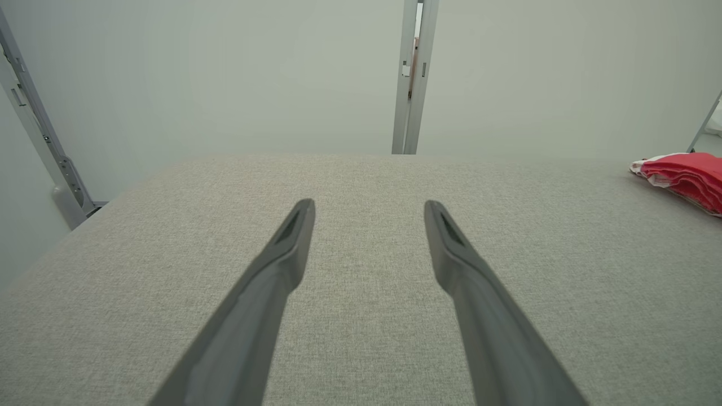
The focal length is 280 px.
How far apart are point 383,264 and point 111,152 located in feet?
3.174

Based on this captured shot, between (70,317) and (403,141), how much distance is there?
2.524 ft

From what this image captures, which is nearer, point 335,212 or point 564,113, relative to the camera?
point 335,212

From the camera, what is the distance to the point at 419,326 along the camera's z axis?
0.715 ft

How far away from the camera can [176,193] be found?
378 mm

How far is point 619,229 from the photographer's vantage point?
12.71 inches

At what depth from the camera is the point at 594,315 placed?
0.747 feet

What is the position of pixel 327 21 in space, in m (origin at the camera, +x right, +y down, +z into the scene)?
(-0.080, -0.420, 0.661)

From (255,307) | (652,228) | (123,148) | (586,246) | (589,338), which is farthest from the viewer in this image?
(123,148)

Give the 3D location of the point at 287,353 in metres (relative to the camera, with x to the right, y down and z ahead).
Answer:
(-0.054, 0.118, 0.199)

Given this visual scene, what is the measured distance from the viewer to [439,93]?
0.763 m

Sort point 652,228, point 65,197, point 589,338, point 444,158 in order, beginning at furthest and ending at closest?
point 65,197 > point 444,158 > point 652,228 > point 589,338

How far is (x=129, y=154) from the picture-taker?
81.2 centimetres

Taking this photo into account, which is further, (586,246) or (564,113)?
(564,113)

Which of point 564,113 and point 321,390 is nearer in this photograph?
point 321,390

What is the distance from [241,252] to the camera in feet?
0.909

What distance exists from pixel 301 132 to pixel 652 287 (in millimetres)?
766

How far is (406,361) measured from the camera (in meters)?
0.198

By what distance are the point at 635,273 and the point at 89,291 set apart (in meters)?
0.524

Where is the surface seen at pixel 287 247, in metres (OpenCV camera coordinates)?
(-0.021, 0.016, 0.080)

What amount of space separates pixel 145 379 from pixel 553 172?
0.580 m

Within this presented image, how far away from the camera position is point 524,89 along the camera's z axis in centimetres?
76.4

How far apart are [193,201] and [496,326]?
39.0cm
